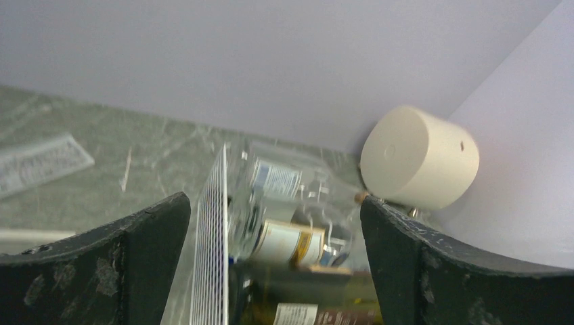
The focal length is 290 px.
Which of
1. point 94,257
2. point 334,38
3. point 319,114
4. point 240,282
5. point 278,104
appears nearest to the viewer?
point 94,257

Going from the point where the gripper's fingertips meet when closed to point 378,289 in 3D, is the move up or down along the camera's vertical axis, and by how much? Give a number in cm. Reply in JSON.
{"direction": "down", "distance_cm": 3.4}

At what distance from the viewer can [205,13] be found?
21.43 inches

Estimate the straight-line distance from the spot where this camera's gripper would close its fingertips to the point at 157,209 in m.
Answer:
0.057

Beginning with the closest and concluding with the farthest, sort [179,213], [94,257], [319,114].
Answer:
[94,257], [179,213], [319,114]

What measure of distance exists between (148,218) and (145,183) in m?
0.453

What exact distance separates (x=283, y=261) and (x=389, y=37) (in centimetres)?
58.7

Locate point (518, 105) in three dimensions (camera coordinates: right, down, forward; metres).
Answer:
(0.619, -0.157, 0.768)

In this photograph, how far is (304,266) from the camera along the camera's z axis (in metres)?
0.333

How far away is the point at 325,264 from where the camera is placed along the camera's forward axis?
36.1 cm

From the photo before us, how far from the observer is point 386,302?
11.0cm

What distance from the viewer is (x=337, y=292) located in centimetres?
31.4

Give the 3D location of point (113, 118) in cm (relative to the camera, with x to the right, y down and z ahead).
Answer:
(-34.9, -9.3, 58.5)

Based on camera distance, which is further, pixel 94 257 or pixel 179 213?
pixel 179 213

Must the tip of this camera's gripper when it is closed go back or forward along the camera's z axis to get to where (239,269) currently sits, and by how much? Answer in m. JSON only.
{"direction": "forward", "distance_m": 0.145}

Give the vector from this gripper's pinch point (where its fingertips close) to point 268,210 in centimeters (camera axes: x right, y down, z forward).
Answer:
(-1.4, 3.6, 18.7)

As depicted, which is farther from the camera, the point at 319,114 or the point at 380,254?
the point at 319,114

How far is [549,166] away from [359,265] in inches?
20.90

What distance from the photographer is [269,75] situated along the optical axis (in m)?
0.666

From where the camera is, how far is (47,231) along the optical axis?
1.276 ft

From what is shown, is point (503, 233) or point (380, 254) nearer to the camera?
point (380, 254)

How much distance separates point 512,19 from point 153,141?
913 millimetres

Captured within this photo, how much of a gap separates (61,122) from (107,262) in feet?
1.899

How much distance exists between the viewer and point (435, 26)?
69.0 centimetres

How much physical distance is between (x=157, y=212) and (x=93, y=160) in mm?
476

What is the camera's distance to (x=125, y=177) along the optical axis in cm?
50.3

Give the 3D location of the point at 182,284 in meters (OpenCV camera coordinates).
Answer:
(-0.149, 0.173, 0.417)
